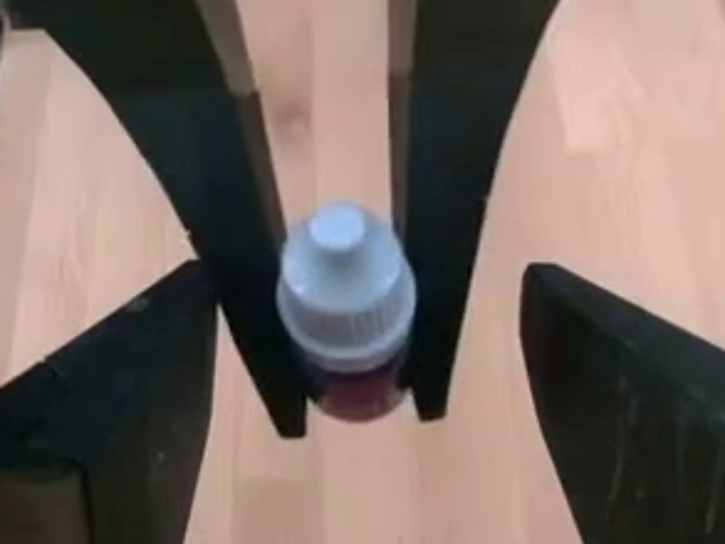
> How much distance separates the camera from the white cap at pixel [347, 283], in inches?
3.9
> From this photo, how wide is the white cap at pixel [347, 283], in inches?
0.7
